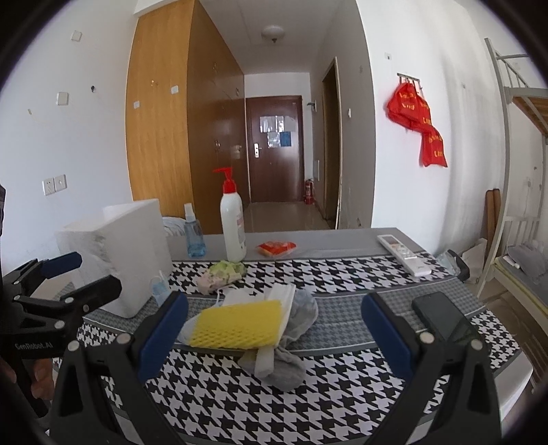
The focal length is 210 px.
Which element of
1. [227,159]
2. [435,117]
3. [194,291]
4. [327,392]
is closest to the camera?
[327,392]

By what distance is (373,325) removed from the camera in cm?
8.8

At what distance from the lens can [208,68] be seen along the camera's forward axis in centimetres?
143.1

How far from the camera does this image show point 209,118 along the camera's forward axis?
5.417 ft

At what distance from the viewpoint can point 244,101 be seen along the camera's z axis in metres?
3.216

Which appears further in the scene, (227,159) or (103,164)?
(227,159)

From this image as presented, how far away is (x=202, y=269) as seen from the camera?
42.1cm

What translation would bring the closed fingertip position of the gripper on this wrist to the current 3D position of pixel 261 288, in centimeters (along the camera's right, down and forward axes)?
(-2.3, 6.1, 23.0)

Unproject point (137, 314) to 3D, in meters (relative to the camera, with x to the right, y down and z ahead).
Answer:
(-0.231, 0.139, 0.280)

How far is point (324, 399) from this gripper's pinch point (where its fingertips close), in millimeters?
149

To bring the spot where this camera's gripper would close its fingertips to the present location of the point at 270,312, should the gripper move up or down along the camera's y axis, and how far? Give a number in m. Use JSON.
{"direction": "down", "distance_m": 0.058}

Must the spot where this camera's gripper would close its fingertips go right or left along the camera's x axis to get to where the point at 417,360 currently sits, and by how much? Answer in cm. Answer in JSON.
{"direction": "right", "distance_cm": 5.3}

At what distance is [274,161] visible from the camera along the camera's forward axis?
12.131ft

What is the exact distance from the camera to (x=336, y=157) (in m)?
2.582

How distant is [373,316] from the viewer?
0.294 ft

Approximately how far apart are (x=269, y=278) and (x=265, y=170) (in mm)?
3592

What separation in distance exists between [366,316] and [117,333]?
34.6 centimetres

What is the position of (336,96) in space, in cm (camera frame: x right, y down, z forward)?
(81.4, -179.1, 223.4)

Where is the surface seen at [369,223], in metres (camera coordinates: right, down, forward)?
(0.676, -0.070, 1.386)

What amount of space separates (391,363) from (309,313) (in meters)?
0.217

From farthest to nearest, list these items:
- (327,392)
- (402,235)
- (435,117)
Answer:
(435,117) > (402,235) > (327,392)

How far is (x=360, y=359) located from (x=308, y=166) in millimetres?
3803

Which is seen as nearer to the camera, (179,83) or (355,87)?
(179,83)

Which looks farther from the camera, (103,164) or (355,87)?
(355,87)

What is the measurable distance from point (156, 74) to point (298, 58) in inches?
96.00

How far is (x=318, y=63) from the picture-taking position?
226.8 centimetres

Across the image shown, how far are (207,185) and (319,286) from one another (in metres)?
1.606
